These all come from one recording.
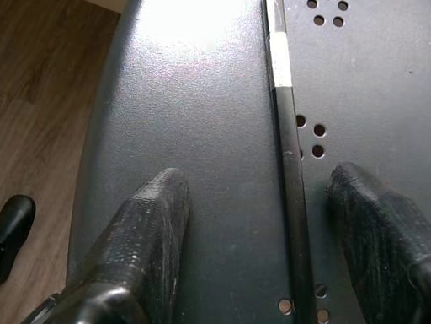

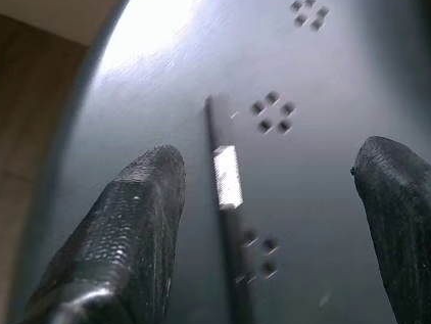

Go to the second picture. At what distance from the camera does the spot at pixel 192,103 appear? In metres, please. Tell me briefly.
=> 0.145 metres or so.
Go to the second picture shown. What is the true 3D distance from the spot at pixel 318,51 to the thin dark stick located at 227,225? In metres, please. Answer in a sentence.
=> They're about 0.079 metres apart.
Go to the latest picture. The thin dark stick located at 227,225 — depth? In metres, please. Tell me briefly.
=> 0.136 metres.
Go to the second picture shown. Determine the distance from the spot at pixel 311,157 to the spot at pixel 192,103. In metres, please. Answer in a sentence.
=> The distance is about 0.046 metres.
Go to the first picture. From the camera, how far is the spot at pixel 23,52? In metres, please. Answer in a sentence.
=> I'd say 0.854 metres.
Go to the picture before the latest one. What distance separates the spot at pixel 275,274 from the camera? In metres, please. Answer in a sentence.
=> Its depth is about 0.103 metres.
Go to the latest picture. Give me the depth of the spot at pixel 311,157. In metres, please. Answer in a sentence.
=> The depth is 0.145 metres.
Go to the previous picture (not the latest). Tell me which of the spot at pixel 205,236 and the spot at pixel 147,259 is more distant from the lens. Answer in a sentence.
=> I think the spot at pixel 205,236.
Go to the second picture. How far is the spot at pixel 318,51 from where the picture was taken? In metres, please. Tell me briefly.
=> Looks like 0.161 metres.
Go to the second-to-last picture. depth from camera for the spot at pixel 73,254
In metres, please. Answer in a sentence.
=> I'd say 0.108 metres.
